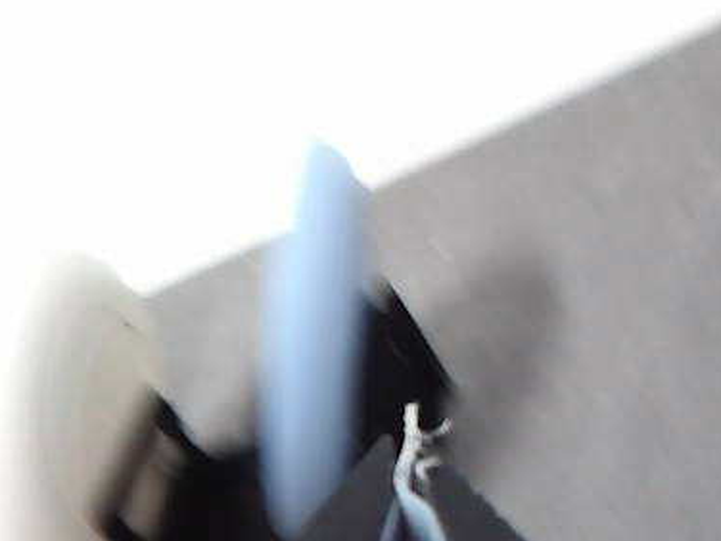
Operator: Need to know the nearer one: pixel (558, 338) or pixel (453, 238). Tell me briefly.
Robot: Pixel (558, 338) is nearer.
Operator: Report the depth value at pixel (651, 482). Tell me briefly.
Robot: It's about 37.8 cm away.
Operator: the depth at pixel (472, 499)? Tell me briefly.
Robot: It's 10.3 cm away.
Operator: Depth comparison between pixel (117, 292) and pixel (355, 315): which is farther? Tell me briefly.
Robot: Pixel (117, 292) is more distant.
Operator: What's the distance from my viewpoint to pixel (708, 87)? Tell me briefly.
Robot: Close to 65.3 cm.
